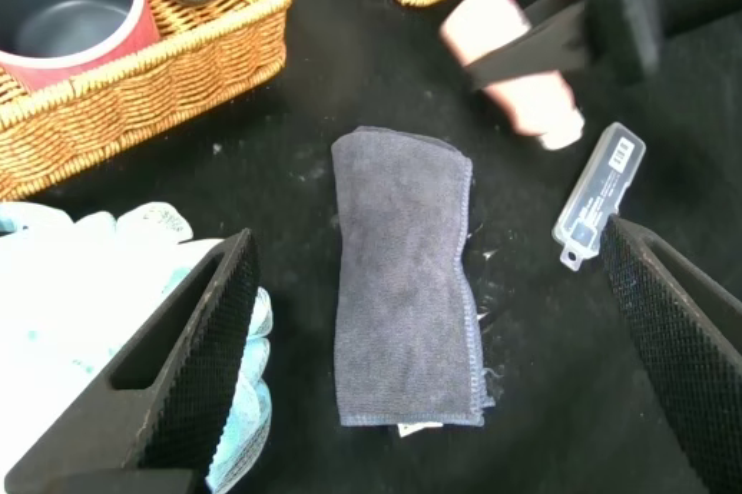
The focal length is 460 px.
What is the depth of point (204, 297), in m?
0.093
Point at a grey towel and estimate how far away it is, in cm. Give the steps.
Position in the image: (408, 358)
Edge pixels: (410, 134), (413, 422)
Size in the image = sqrt((413 - 410)^2 + (422 - 134)^2) = 288 px
Actual size ≈ 17.3 cm
Distance from the camera = focal length * actual size / size in the image = 460 * 17.3 / 288 = 27.6 cm
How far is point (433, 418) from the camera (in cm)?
25.6
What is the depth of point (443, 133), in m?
0.346
